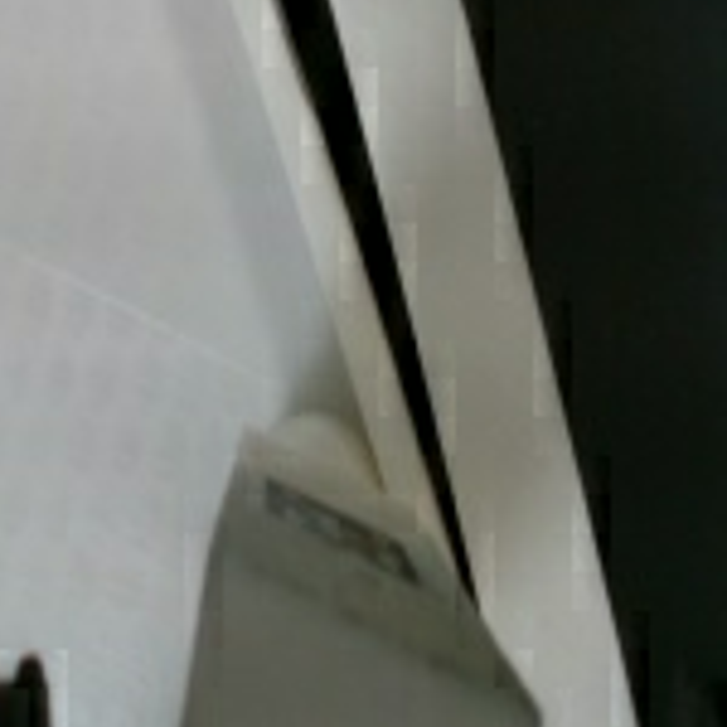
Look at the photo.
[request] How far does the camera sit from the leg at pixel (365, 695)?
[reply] 7.4 cm
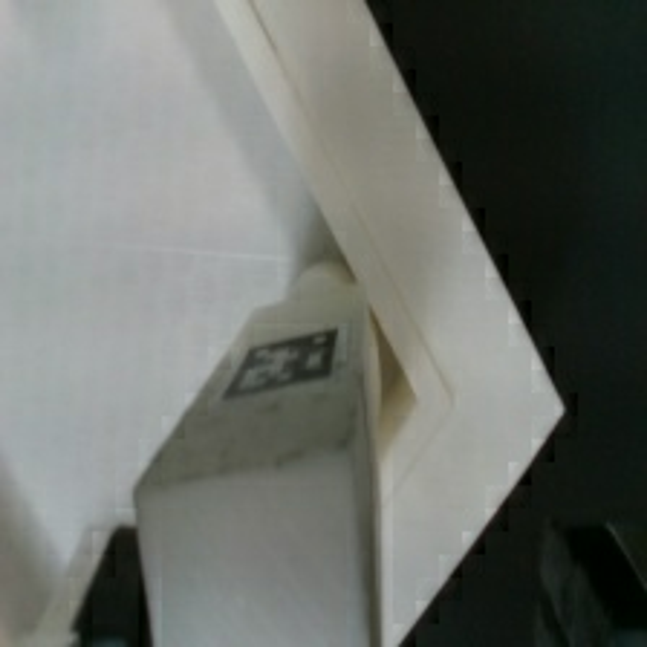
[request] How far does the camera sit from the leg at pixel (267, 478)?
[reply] 5.8 cm
